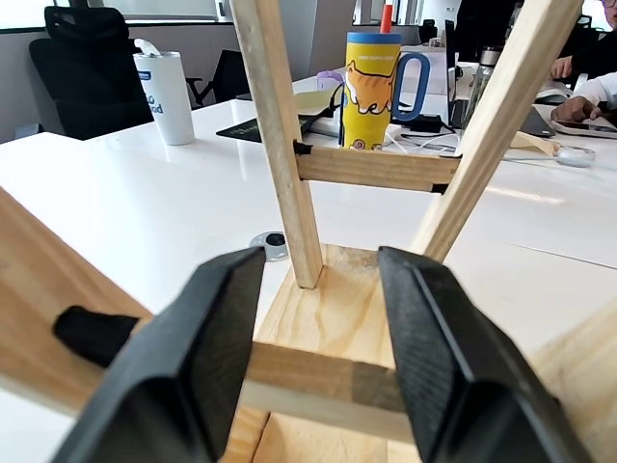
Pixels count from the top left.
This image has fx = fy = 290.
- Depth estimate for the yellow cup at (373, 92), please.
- 46.0 centimetres
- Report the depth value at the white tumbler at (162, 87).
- 58.0 centimetres
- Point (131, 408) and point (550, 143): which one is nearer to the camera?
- point (131, 408)
